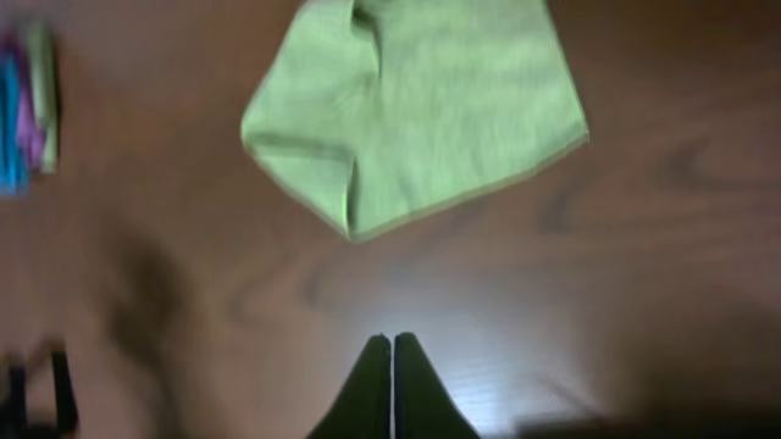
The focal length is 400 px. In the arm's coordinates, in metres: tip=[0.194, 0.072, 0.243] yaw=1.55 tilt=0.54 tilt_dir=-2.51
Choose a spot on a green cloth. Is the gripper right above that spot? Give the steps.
Green cloth: at (413, 109)
Spot straight below the gripper: (490, 256)
Offset right in the picture: about -0.069 m
Offset up in the picture: about 0.130 m
Picture right, in the arm's axes = (cos(yaw), sin(yaw)) = (cos(1.55), sin(1.55)) = (0.021, 1.000)
Picture up, in the arm's axes = (-sin(yaw), cos(yaw)) = (-1.000, 0.021)
Move = offset right * picture right + offset up * picture up = -0.069 * (0.021, 1.000) + 0.130 * (-1.000, 0.021) = (-0.131, -0.066) m
Target = tip + move = (0.194, 0.072) + (-0.131, -0.066) = (0.063, 0.006) m
Length of the move = sqrt((-0.131)^2 + (-0.066)^2) = 0.147 m
Lined up (within 0.02 m)? 0.147 >= 0.02, so no
